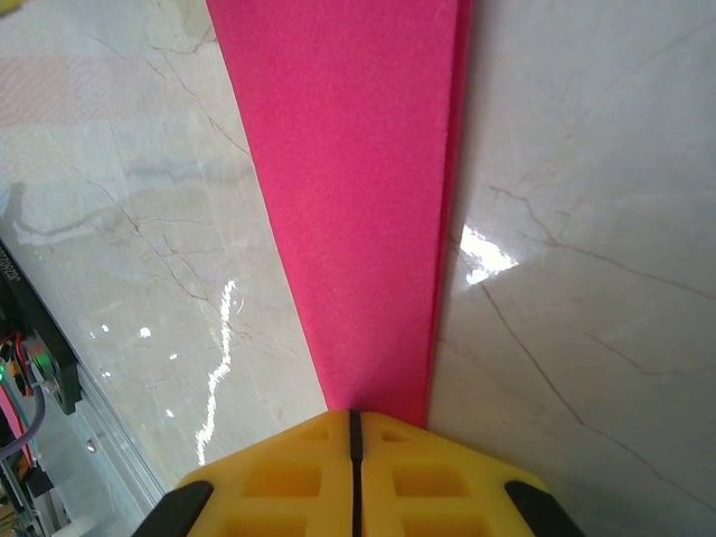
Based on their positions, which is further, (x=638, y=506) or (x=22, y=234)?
(x=22, y=234)

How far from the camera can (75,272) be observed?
207 millimetres

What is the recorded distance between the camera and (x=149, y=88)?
0.356 ft

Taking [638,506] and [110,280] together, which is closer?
[638,506]

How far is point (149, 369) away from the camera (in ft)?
0.59

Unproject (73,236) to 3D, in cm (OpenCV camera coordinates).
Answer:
(-12.3, -1.5, 19.2)

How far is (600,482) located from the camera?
0.06 meters

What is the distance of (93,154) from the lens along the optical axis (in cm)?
14.6

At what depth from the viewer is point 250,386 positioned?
124 millimetres

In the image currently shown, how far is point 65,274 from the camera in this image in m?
0.22

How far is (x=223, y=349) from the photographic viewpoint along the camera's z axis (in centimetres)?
12.8

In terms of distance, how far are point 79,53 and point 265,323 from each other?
99 mm

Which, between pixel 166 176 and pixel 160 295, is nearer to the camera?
pixel 166 176

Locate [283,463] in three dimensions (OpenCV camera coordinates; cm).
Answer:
(-1.1, 3.1, 7.0)

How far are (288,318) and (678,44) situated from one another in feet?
0.27

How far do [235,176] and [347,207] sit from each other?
0.04 metres

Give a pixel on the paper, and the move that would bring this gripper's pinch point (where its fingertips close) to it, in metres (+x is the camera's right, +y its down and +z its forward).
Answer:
(346,203), offset (-0.003, -0.046, -0.020)

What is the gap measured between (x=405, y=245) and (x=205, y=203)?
0.06 meters
